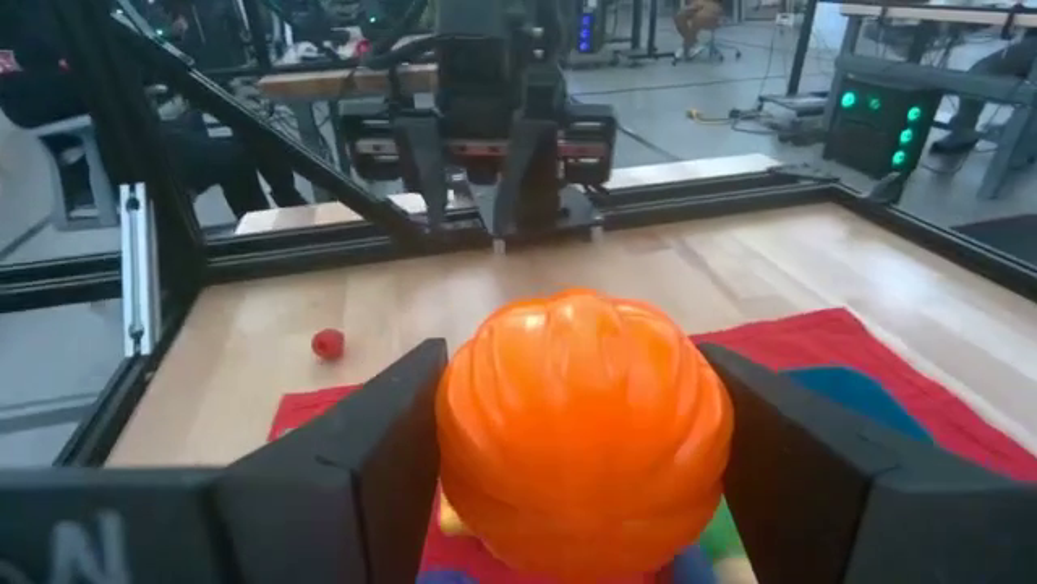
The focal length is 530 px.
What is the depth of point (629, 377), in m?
0.083
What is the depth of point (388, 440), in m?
0.071
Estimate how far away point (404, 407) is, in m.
0.077
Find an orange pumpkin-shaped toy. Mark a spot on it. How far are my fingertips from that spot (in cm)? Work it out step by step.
Where the fingertips would meet: pixel (568, 379), depth ≈ 10.9 cm
Orange pumpkin-shaped toy: pixel (585, 420), depth ≈ 7.9 cm
Ahead = object depth - fingertip depth = 7.9 - 10.9 = -3.0 cm
Right of the fingertips ≈ 0.0 cm
Down from the fingertips ≈ 0.1 cm
Total distance = sqrt(ahead^2 + right^2 + down^2) = sqrt((-3.0)^2 + 0.0^2 + 0.1^2) = 3.0 cm
